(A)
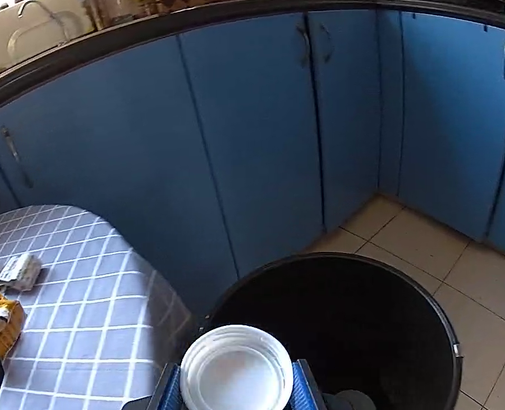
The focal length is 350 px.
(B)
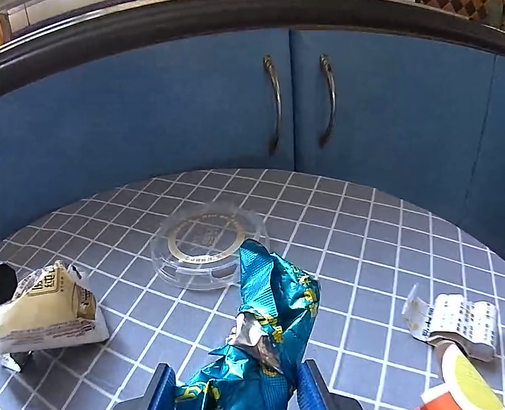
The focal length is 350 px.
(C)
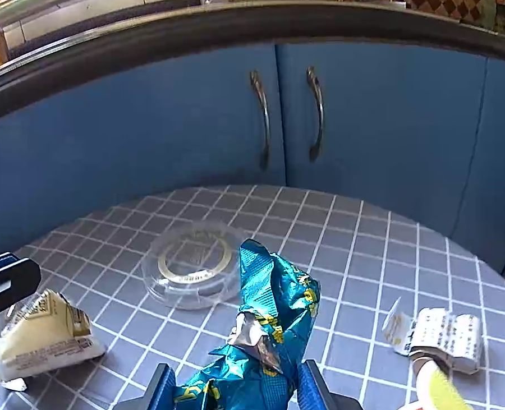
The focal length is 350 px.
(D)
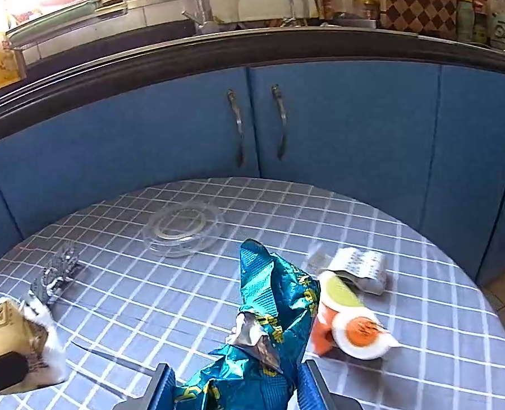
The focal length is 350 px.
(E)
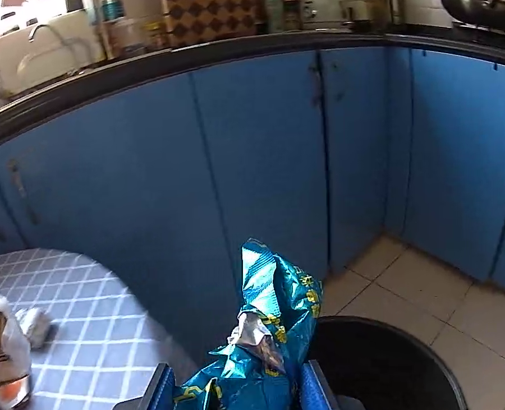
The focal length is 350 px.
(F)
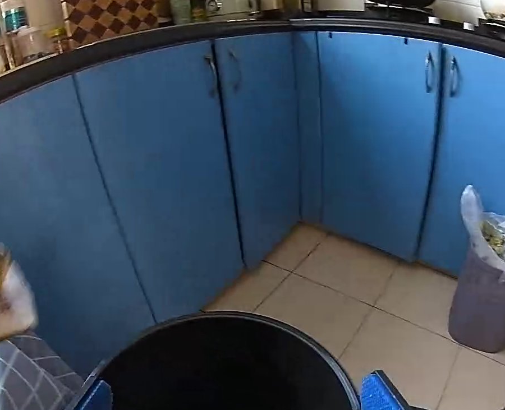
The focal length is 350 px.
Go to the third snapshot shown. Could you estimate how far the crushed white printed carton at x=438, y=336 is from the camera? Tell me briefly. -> Somewhere near 7 inches.
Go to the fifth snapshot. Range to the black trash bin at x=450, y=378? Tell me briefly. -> Roughly 9 inches from the viewpoint.
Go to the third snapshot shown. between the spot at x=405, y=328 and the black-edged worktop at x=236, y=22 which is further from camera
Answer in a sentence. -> That's the black-edged worktop at x=236, y=22.
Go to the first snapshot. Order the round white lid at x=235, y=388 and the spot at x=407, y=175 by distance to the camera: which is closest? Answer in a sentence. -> Pretty sure it's the round white lid at x=235, y=388.
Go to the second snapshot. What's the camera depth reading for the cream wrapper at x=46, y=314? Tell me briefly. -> 6 inches from the camera.
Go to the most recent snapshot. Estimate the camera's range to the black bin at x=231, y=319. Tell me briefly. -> 11 inches.
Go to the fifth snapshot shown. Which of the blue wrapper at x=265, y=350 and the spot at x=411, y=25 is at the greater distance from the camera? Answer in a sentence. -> I'd go with the spot at x=411, y=25.
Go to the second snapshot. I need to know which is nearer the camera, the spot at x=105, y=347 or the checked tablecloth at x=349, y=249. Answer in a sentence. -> The closer one is the spot at x=105, y=347.
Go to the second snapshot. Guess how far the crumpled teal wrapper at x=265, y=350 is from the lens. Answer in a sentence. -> I'd estimate 4 inches.
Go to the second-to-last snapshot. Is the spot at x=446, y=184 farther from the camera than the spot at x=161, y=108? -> yes
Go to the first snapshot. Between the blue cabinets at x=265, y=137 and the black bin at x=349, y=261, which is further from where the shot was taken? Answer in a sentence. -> The blue cabinets are more distant.
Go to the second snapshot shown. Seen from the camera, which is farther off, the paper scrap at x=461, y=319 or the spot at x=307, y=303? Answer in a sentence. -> That's the paper scrap at x=461, y=319.
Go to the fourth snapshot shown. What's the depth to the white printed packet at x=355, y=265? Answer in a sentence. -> It's 11 inches away.
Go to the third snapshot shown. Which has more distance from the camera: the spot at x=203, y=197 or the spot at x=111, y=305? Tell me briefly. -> The spot at x=203, y=197, I'd say.
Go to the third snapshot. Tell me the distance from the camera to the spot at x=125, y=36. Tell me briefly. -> Approximately 11 inches.
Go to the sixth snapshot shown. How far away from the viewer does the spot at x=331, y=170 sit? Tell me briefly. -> Looks like 46 inches.
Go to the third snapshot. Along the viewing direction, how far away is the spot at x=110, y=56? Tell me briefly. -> 11 inches from the camera.
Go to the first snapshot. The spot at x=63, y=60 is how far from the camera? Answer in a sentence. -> The depth is 19 inches.
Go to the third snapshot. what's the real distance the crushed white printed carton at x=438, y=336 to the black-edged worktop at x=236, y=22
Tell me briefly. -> Straight line: 13 inches.
